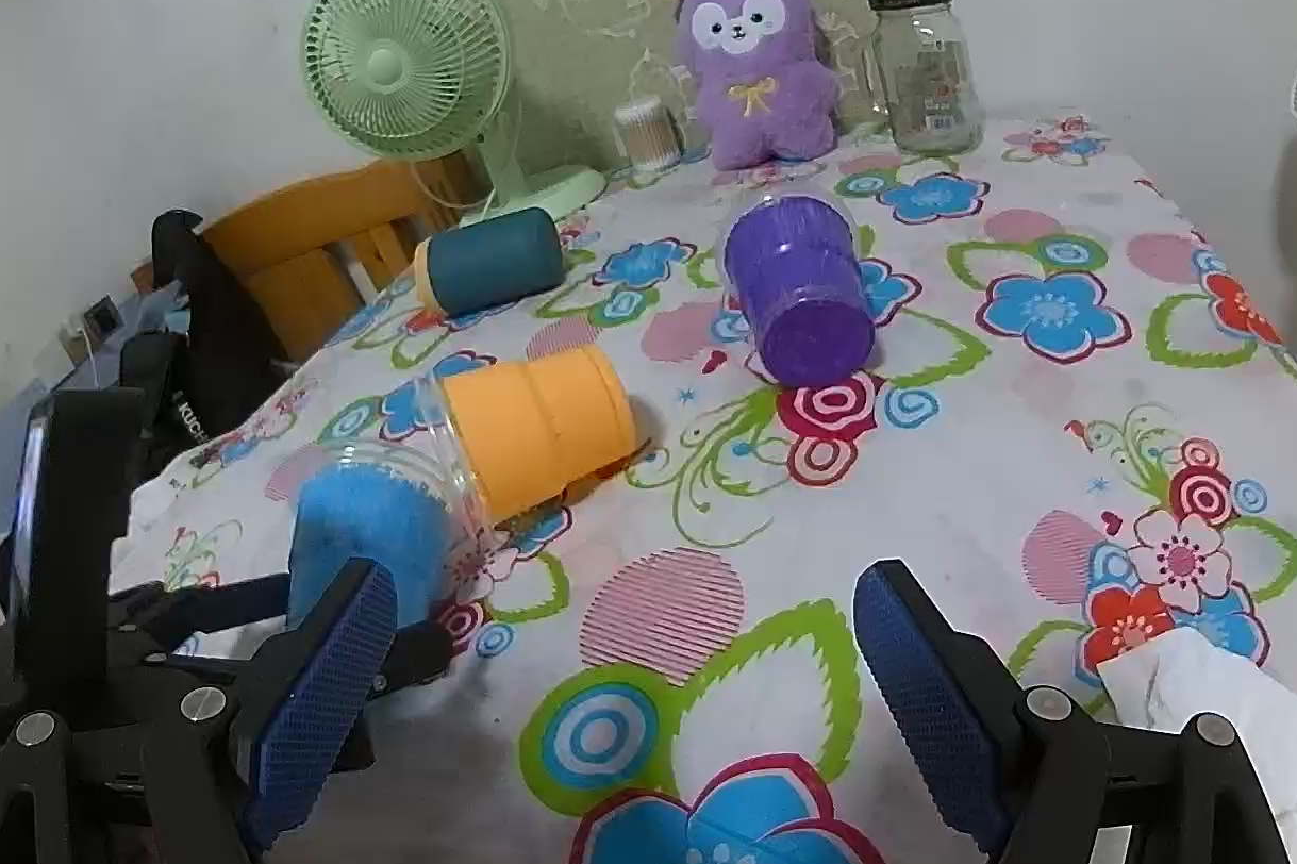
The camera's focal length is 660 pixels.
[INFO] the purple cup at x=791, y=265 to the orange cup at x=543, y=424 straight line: 12.6 centimetres
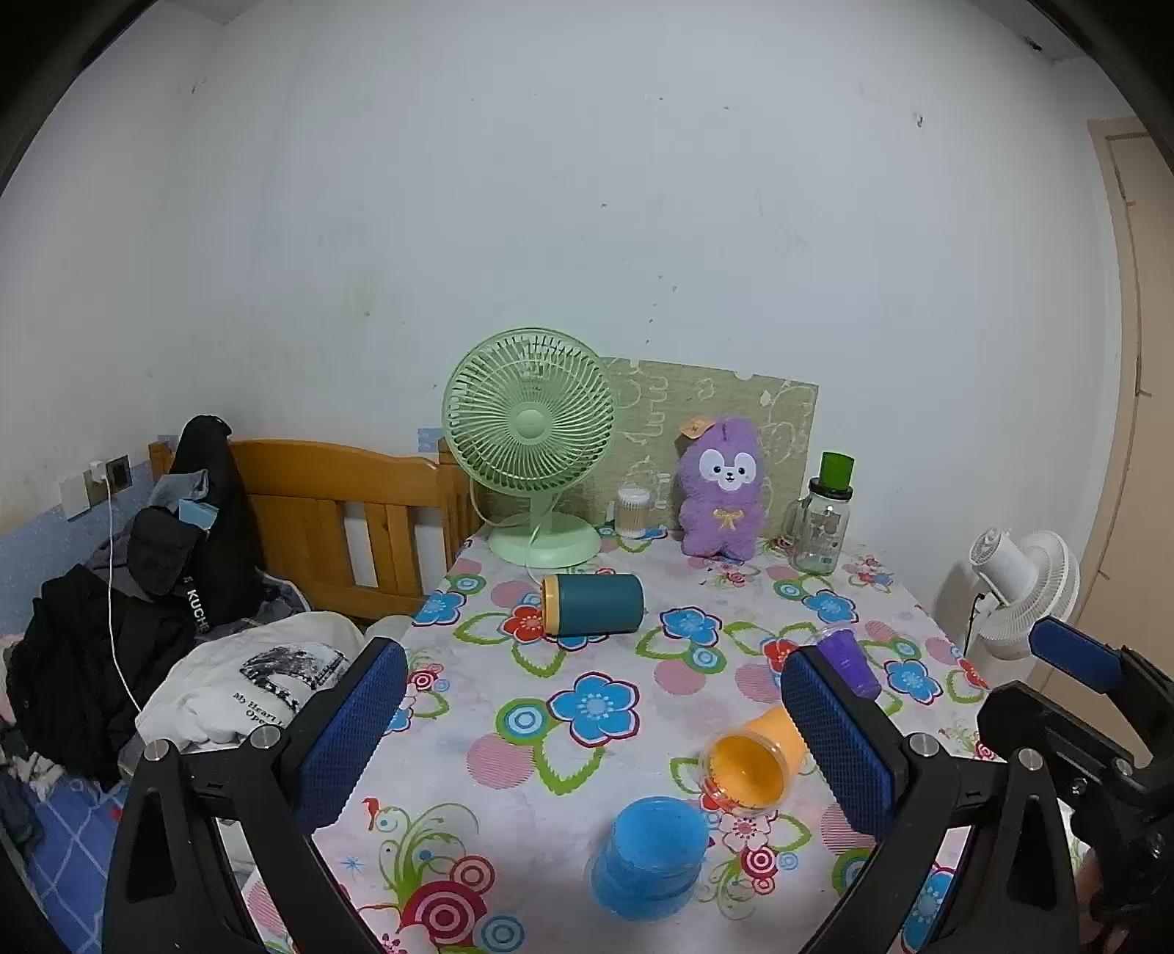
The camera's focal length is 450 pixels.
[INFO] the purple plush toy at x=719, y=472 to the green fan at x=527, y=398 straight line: 31.8 centimetres
